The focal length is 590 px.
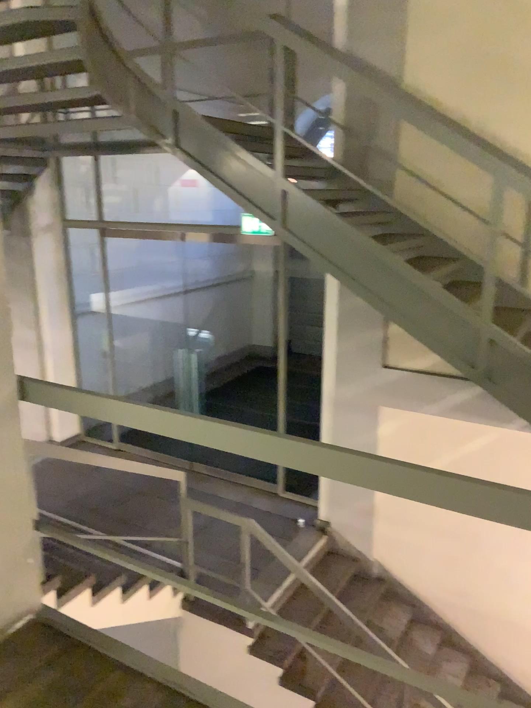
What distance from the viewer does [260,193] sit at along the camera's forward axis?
12.3 feet

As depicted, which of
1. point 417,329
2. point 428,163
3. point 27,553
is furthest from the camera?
point 428,163

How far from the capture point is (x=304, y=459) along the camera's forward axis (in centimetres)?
147

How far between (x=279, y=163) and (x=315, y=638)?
9.08 ft

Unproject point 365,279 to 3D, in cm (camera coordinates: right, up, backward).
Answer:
(61, 40, -356)

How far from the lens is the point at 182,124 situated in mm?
3889

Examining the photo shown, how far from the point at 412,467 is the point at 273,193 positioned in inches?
104

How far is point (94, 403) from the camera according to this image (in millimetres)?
1877

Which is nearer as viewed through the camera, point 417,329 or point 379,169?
point 417,329

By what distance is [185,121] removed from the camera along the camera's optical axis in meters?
3.90

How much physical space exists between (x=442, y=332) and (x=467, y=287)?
1113 millimetres

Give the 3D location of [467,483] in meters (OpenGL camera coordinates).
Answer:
(0.45, -0.30, -1.29)

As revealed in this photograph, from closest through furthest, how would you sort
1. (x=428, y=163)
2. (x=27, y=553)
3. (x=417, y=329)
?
1. (x=27, y=553)
2. (x=417, y=329)
3. (x=428, y=163)

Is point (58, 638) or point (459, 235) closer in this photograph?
point (58, 638)

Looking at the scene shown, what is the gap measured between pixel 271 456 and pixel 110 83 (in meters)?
3.34

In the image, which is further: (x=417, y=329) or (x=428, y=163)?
(x=428, y=163)

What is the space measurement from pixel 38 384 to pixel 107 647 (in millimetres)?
921

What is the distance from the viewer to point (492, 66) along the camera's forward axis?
14.2 ft

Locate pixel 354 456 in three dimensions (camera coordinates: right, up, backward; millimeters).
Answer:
(216, -266, -1419)

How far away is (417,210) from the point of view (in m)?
4.84

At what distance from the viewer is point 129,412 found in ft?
5.97

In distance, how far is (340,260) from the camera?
141 inches

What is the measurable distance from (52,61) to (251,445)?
334cm
